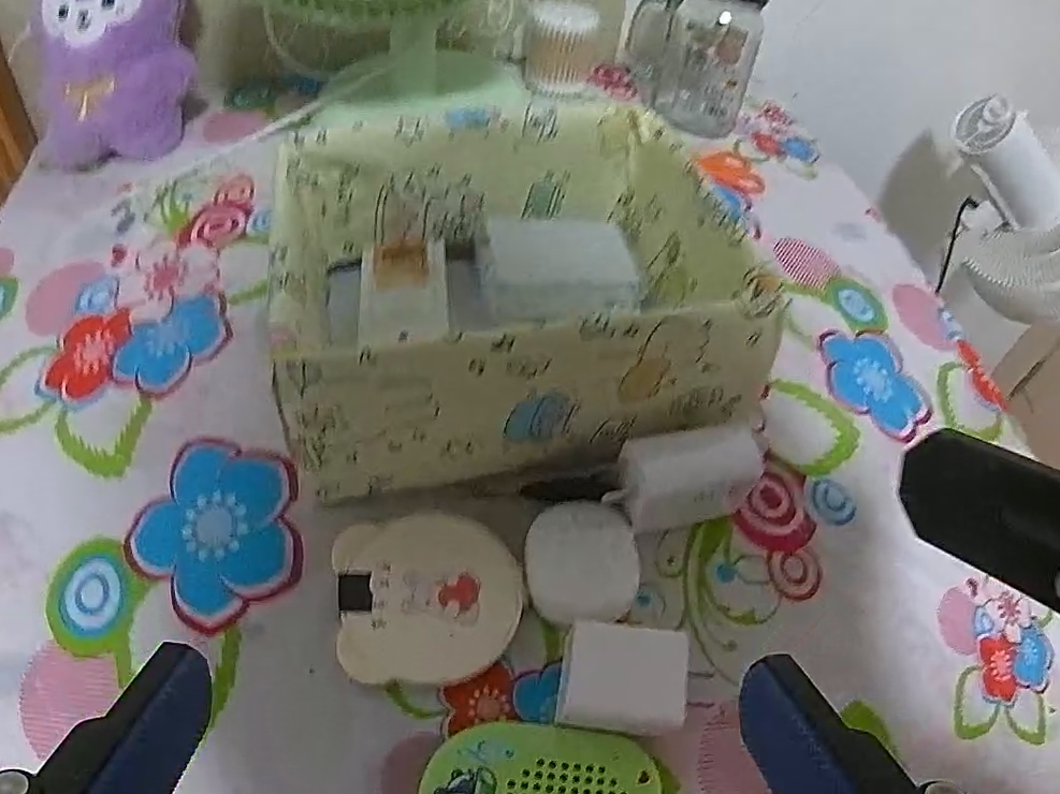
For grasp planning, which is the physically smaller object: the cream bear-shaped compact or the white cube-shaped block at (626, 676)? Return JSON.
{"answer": "white cube-shaped block"}
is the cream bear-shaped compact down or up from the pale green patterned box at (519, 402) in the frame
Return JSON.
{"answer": "down"}
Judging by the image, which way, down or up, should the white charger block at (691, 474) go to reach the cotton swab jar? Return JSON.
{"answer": "up"}
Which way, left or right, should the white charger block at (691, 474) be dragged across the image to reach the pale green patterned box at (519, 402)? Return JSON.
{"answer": "left"}
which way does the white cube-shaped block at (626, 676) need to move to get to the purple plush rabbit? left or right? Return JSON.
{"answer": "left"}
